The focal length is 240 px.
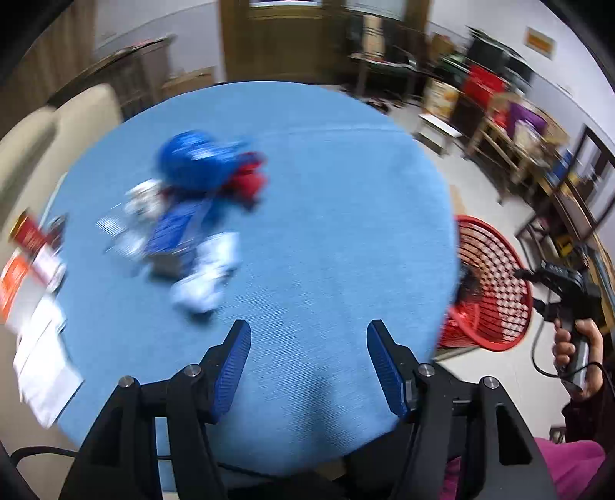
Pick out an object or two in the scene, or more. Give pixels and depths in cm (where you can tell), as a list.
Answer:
- basket (496, 284): 36.8 cm
- blue-clothed round table (327, 215): 26.3 cm
- beige sofa (46, 130)

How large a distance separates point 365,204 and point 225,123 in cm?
32.7

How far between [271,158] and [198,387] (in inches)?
12.60

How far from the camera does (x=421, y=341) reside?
0.631 feet

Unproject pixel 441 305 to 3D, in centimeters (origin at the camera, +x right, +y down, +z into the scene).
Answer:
(13.7, 4.1, 21.0)

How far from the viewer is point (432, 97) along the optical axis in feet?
5.356

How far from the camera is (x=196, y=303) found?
7.34 inches

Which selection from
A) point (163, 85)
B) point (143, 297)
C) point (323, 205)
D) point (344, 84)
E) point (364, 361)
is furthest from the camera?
point (344, 84)

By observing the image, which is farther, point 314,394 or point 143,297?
point 143,297

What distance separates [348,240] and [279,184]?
4.64 inches

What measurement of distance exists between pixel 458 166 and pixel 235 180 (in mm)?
1773

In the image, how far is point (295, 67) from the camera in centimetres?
189.0

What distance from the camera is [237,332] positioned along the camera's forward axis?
10.4 cm

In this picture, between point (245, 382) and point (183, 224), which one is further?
point (183, 224)

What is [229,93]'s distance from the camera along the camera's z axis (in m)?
0.491

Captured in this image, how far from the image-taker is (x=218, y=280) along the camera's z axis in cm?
20.7

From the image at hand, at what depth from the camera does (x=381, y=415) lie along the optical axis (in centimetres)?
15.9

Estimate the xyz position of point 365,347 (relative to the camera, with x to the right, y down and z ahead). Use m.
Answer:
(0.051, 0.071, 0.191)
